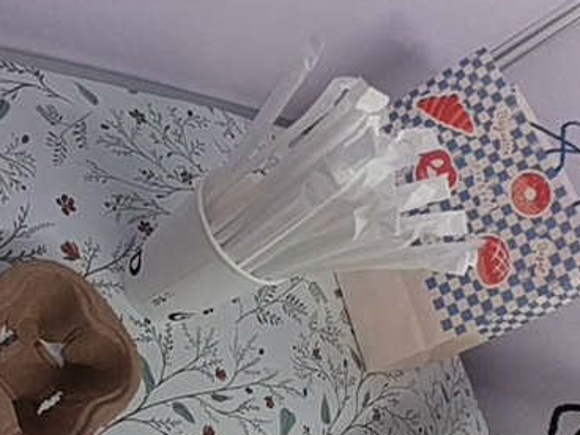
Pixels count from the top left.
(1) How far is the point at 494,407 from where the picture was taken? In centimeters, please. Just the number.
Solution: 80.6
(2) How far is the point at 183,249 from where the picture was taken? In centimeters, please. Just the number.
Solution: 33.5
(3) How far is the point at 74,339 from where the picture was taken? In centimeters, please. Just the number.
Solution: 30.5
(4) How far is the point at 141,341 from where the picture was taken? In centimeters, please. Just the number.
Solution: 37.4
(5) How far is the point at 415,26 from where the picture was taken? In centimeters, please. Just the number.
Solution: 67.1
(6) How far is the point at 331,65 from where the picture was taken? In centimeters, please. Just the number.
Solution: 68.4
